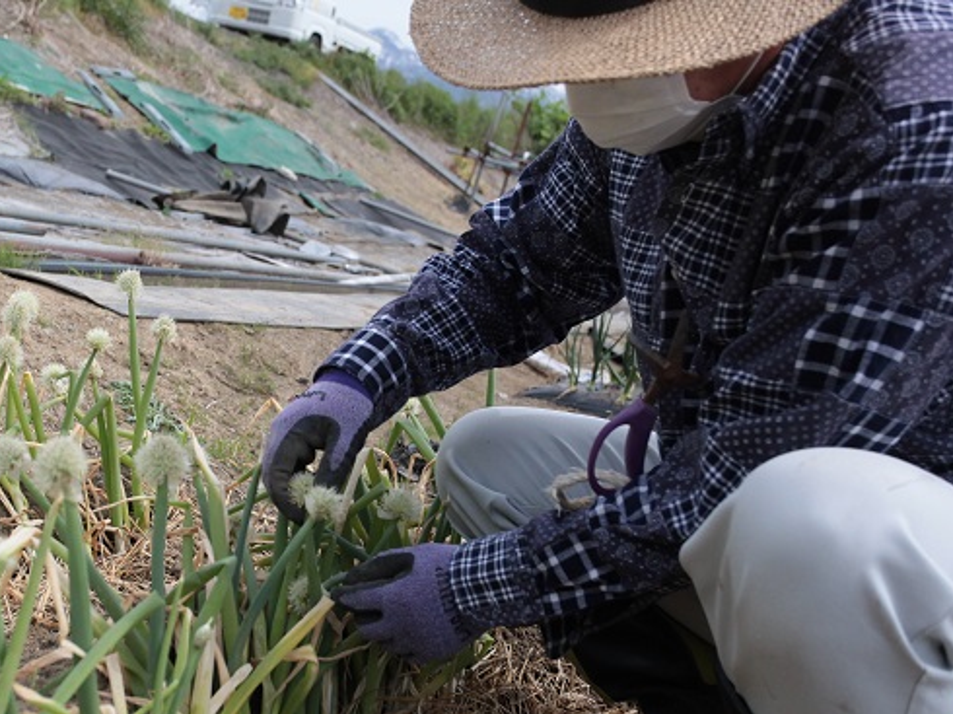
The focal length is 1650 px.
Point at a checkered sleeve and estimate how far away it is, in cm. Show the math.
Pixel: (496, 285)
Edge pixels: (372, 393), (605, 191)
Apparent size = sqrt((605 - 372)^2 + (393 - 191)^2) = 308 px
True size: about 36.6 cm
Distance = focal length * true size / apparent size = 1650 * 36.6 / 308 = 196.1 cm
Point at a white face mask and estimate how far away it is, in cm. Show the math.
Pixel: (646, 111)
Edge pixels: (574, 115), (736, 102)
Apparent size = sqrt((736 - 574)^2 + (115 - 102)^2) = 163 px
True size: about 16.5 cm
Distance = focal length * true size / apparent size = 1650 * 16.5 / 163 = 167.0 cm
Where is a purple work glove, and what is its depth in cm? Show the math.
Pixel: (316, 434)
Edge pixels: (273, 499), (354, 380)
Apparent size = sqrt((354 - 273)^2 + (499 - 380)^2) = 144 px
True size: about 16.3 cm
Distance = focal length * true size / apparent size = 1650 * 16.3 / 144 = 186.8 cm
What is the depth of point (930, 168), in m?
1.587
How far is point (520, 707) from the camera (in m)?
1.955
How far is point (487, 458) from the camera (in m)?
1.976
